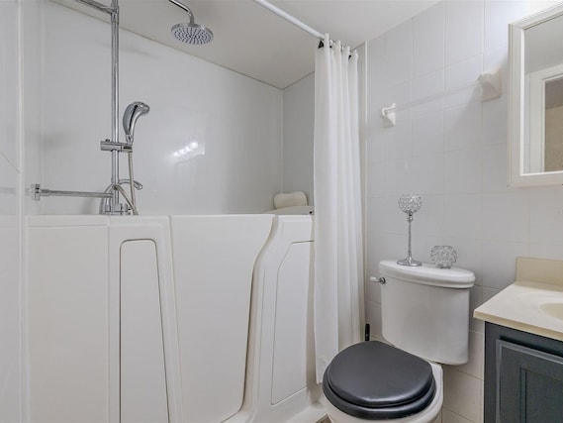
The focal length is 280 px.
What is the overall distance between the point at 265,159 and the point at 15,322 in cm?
192

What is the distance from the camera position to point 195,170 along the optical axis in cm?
193

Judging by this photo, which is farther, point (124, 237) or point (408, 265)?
point (408, 265)

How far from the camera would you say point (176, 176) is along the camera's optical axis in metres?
1.84

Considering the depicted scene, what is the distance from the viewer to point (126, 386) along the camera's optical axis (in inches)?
35.9

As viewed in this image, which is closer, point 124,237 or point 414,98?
point 124,237

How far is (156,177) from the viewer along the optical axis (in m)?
1.76

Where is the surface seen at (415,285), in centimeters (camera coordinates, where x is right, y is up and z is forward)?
(57, -32, 123)

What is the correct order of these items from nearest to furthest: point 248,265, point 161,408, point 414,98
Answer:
point 161,408 → point 248,265 → point 414,98

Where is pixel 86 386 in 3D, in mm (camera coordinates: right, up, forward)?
(-584, -524, 837)

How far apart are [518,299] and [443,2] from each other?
1397mm

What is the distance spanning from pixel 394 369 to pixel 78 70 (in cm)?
205

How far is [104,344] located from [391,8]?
1923 mm

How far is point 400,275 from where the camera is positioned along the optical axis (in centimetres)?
127

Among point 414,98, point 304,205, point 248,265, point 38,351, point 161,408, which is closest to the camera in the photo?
point 38,351

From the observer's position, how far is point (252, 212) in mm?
2239

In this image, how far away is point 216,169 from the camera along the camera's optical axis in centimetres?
203

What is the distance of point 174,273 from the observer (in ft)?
3.39

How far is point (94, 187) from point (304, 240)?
1196 mm

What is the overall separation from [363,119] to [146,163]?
4.46 ft

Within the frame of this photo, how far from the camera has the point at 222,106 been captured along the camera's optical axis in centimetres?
207

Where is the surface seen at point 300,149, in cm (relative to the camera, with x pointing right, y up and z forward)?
(15, 49, 224)

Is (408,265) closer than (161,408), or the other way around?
(161,408)
